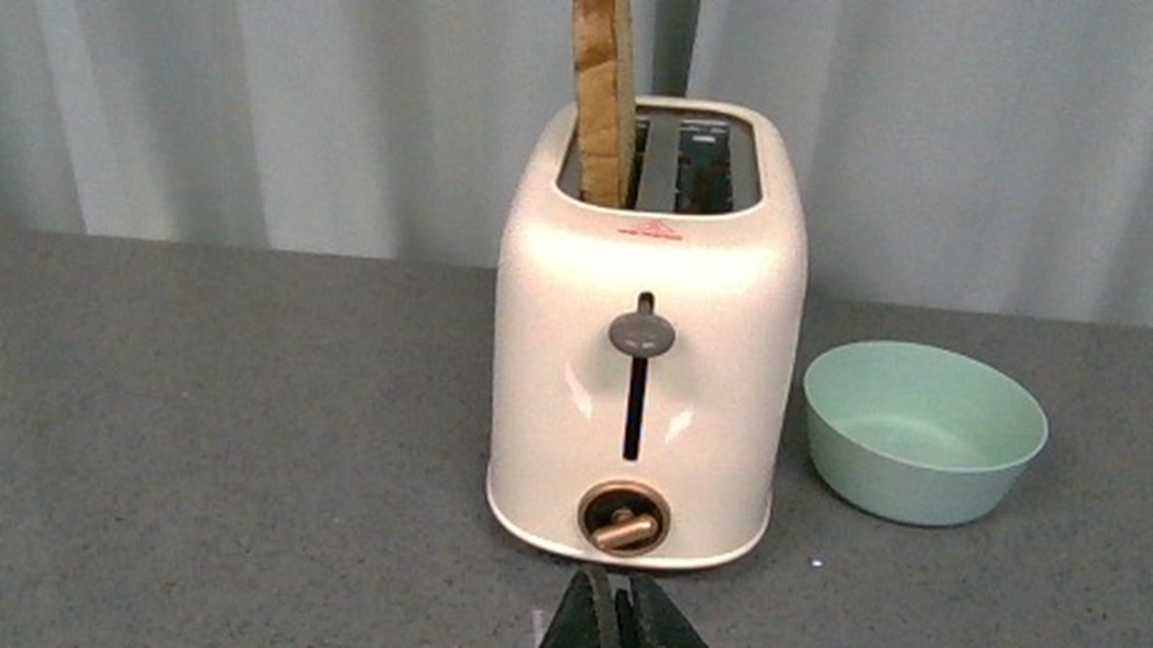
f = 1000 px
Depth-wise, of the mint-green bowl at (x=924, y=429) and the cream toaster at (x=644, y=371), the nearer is the cream toaster.
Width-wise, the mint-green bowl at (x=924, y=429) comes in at 4.4 inches.
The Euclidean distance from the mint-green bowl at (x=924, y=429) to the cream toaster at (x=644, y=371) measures 10.2 inches.
